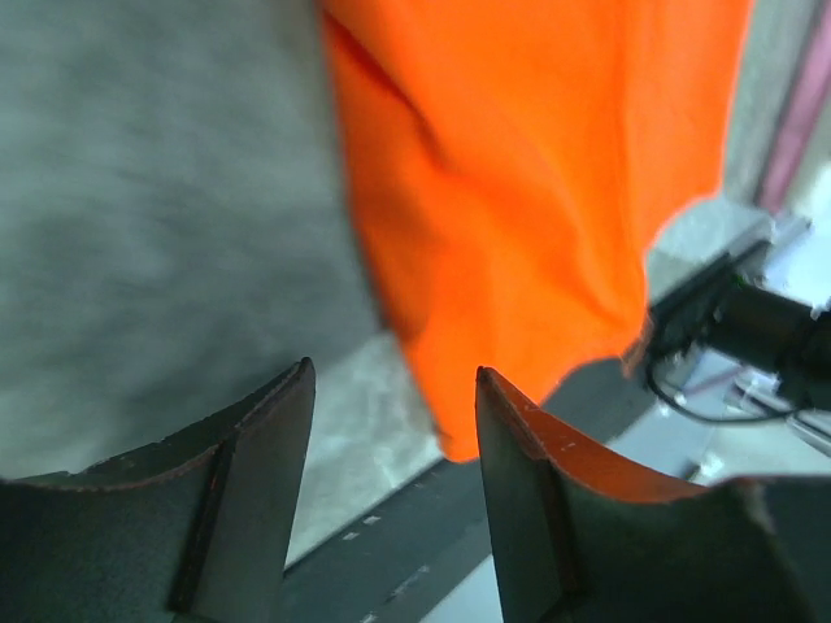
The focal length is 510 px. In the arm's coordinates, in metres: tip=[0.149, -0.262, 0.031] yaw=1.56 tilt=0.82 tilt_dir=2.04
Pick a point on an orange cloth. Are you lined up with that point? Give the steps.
Orange cloth: at (526, 136)
Going straight down, the gripper lands at: (349, 344)
Offset right in the picture ≈ 0.058 m
Offset up in the picture ≈ 0.060 m
Picture right, in the arm's axes = (cos(yaw), sin(yaw)) = (cos(1.56), sin(1.56)) = (0.011, 1.000)
Picture up, in the arm's axes = (-sin(yaw), cos(yaw)) = (-1.000, 0.011)
Move = offset right × picture right + offset up × picture up = 0.058 × (0.011, 1.000) + 0.060 × (-1.000, 0.011) = (-0.059, 0.059) m
Target = tip + move = (0.149, -0.262) + (-0.059, 0.059) = (0.090, -0.203) m
Distance to move = √((-0.059)² + 0.059²) = 0.083 m
Lined up (within 0.02 m)? 0.083 ≥ 0.02, so no
